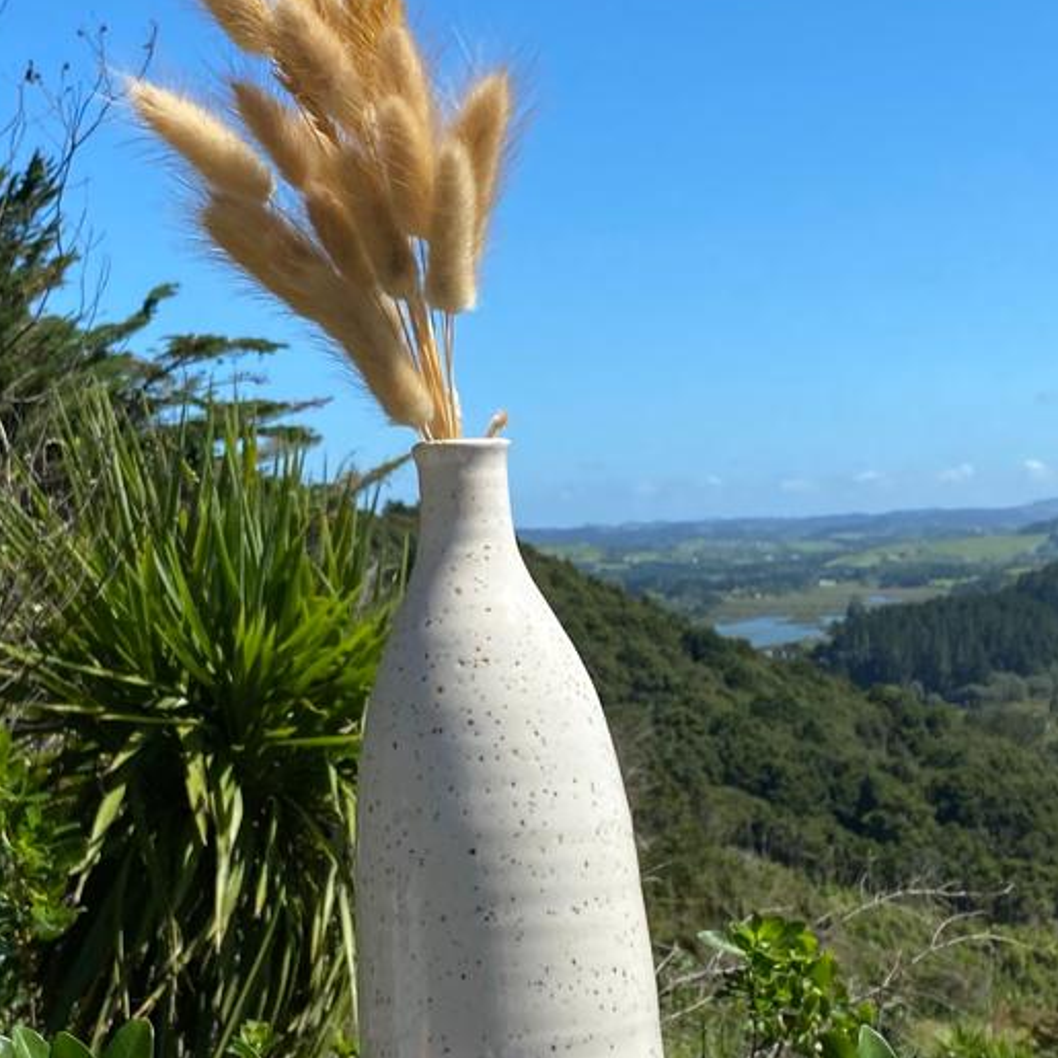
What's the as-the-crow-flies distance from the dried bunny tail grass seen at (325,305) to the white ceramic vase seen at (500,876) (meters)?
Approx. 0.202 m
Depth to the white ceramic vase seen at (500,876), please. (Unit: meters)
Approx. 0.678 m
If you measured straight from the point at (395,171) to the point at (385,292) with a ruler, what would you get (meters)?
Approx. 0.045 m
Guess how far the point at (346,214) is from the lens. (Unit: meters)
Approx. 0.697 m
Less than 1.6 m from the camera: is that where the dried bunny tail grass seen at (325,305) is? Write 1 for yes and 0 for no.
1
